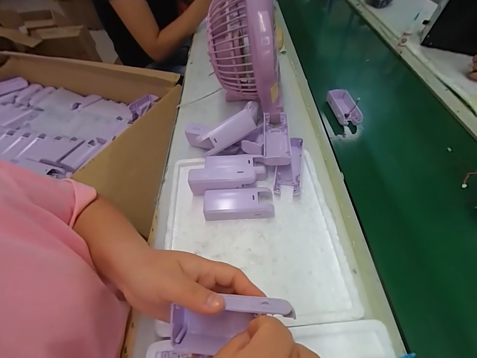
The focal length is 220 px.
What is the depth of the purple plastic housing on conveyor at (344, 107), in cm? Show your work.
Endpoints: (334, 89), (354, 125)
Real size ≈ 9.8 cm
Size in the image = √((354 − 334)² + (125 − 89)²) = 41 px
Distance = focal length × real size ÷ size in the image = 220 × 9.8 ÷ 41 = 52.6 cm
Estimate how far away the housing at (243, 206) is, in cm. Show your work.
Endpoints: (203, 207), (273, 203)
Real size ≈ 11.1 cm
Size in the image = √((273 − 203)² + (207 − 203)²) = 70 px
Distance = focal length × real size ÷ size in the image = 220 × 11.1 ÷ 70 = 34.9 cm
